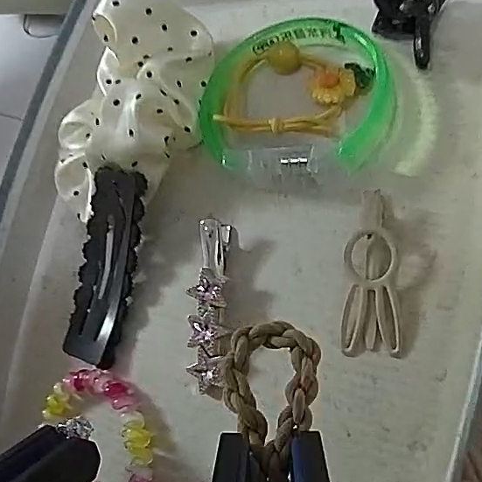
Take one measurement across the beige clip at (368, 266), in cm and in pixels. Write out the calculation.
Physical size ≈ 5.4 cm
Edges: (366, 192), (372, 350)
Size in pixels = √((372 − 366)² + (350 − 192)²) = 158 px
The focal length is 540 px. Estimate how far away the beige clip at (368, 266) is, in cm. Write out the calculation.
Distance = focal length × physical size / size in pixels = 540 × 5.4 / 158 = 18.5 cm
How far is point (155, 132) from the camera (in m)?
0.188
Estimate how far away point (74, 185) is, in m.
0.231
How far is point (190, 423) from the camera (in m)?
0.196
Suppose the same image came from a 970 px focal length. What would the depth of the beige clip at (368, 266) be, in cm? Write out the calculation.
Distance = focal length × physical size / size in pixels = 970 × 5.4 / 158 = 33.2 cm
